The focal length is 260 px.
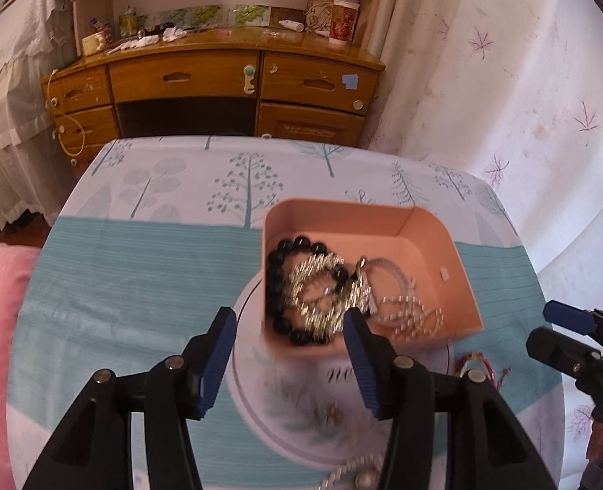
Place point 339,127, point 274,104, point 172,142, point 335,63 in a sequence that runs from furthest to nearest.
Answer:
point 339,127 → point 274,104 → point 335,63 → point 172,142

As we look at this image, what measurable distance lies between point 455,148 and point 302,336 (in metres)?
0.51

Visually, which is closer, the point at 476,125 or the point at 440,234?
the point at 440,234

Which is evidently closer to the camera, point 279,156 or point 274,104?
point 279,156

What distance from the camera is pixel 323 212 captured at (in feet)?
0.77

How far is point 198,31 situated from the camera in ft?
2.09

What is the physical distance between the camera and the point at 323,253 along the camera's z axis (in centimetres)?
22.9

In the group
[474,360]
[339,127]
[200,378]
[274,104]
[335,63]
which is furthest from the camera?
[339,127]

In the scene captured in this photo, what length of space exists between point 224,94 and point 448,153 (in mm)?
626

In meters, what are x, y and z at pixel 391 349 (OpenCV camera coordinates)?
(0.033, 0.038, 0.085)

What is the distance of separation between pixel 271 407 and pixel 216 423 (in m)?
0.04

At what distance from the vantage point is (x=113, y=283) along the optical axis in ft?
0.62

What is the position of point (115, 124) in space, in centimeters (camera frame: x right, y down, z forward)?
(-64.2, -41.8, 65.1)

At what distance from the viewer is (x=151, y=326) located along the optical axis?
17.7 cm

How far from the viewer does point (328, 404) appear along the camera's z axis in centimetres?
16.7

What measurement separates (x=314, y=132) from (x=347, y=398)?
76.9 centimetres

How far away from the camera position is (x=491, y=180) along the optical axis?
40.7cm

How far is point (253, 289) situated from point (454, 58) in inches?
20.17

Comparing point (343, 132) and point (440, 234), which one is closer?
point (440, 234)

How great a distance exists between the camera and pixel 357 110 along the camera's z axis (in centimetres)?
70.9

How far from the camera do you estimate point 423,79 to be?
420 mm

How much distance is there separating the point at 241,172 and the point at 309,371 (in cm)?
23.2

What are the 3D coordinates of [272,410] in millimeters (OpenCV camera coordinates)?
(-20, 120, 159)
